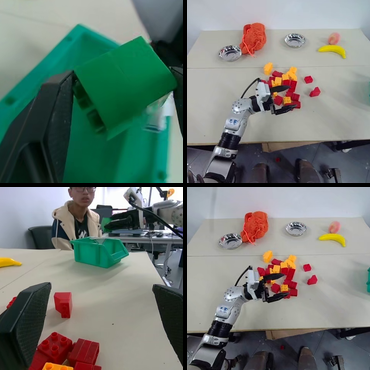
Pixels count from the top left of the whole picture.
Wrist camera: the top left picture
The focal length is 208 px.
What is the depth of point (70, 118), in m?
0.09
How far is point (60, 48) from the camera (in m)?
0.18
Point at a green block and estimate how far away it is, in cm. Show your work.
Position in the image: (121, 80)
Opposite edges: (94, 102), (165, 66)
Span in the image = √((165 − 94)² + (102 − 66)²) = 80 px
True span ≈ 4.0 cm
Distance = focal length × true span / span in the image = 208 × 4.0 / 80 = 10.4 cm
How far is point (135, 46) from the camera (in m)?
0.11
